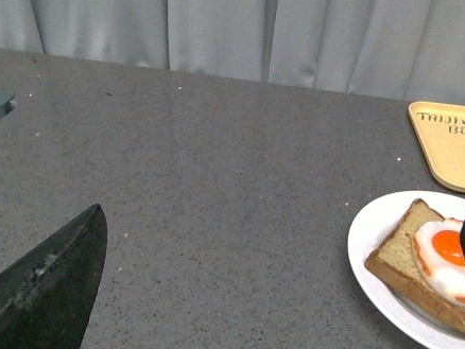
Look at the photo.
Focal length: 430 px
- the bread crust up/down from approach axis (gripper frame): Down: 21.7 cm
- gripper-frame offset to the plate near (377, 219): Right: 13.4 cm, down: 22.6 cm and forward: 26.7 cm
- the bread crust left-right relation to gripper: Right
